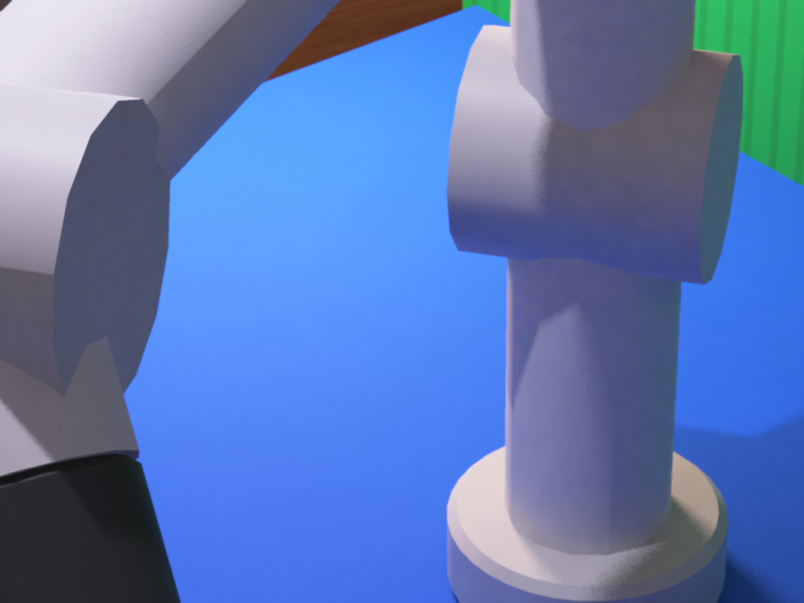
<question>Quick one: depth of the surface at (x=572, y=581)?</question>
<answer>about 110.6 cm</answer>
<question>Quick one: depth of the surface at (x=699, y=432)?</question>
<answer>about 125.0 cm</answer>
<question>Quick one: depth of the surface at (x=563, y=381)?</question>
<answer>about 107.9 cm</answer>
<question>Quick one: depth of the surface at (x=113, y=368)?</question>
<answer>about 74.8 cm</answer>
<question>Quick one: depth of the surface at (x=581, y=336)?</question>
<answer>about 106.5 cm</answer>
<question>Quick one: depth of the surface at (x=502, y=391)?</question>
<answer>about 127.9 cm</answer>
